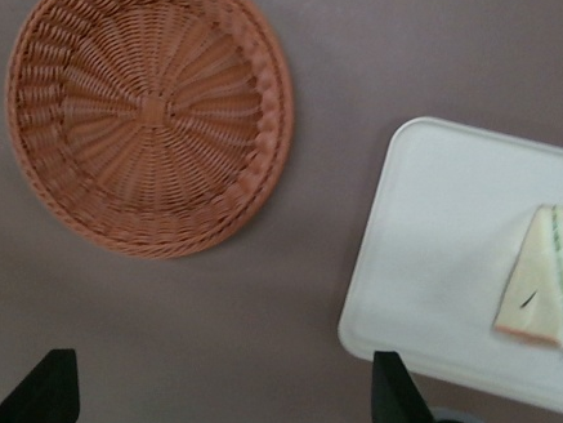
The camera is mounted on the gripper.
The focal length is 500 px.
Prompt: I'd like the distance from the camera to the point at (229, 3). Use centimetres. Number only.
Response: 44.6

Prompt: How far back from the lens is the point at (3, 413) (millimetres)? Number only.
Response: 113

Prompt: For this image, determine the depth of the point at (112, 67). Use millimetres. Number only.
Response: 507

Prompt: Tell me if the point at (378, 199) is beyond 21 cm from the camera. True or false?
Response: true

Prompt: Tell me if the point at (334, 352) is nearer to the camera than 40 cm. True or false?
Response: false

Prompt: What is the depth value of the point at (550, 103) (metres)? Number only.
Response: 0.492

